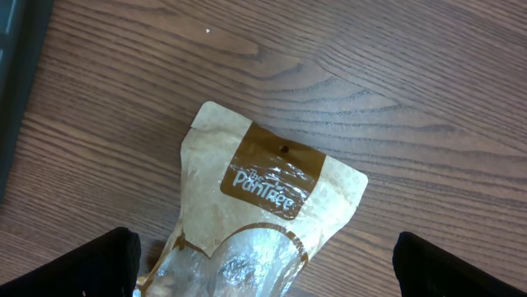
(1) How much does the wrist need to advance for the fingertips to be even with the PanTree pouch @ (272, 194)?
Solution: 0.109 meters.
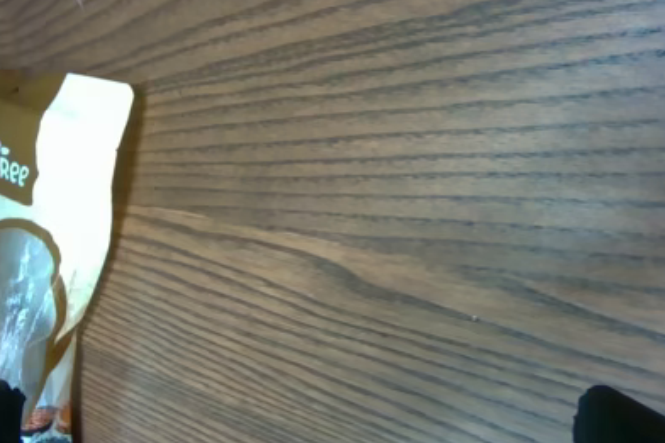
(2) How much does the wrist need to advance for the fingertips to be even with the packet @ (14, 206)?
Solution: 0.164 meters.
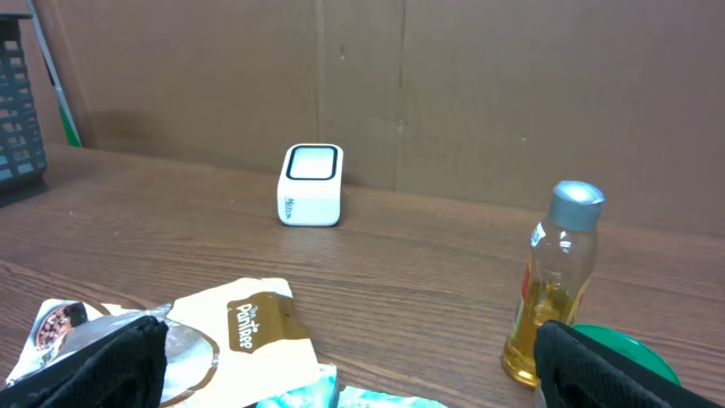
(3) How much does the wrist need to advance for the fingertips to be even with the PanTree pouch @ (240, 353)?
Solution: 0.140 meters.
